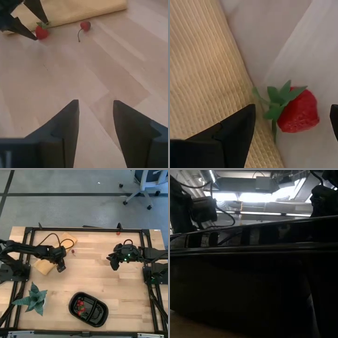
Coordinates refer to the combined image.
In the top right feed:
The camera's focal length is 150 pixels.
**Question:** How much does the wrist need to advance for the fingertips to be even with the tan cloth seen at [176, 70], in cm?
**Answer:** 1.0 cm

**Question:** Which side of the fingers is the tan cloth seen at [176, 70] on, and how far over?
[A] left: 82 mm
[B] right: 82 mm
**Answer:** A

